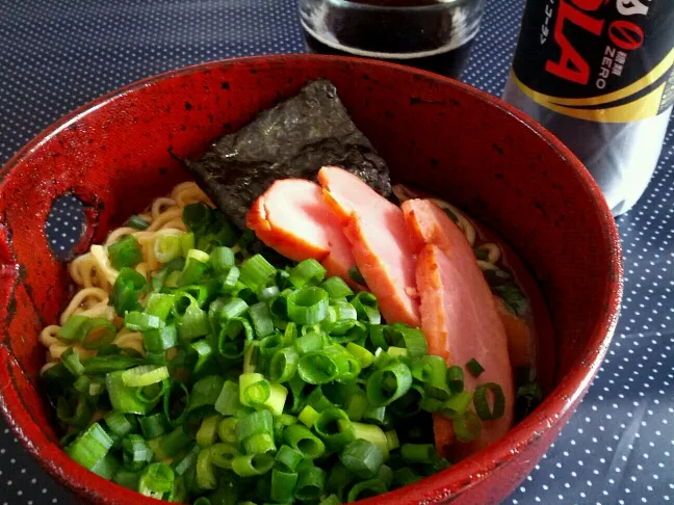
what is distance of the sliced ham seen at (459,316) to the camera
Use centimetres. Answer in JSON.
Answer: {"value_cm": 30.4}
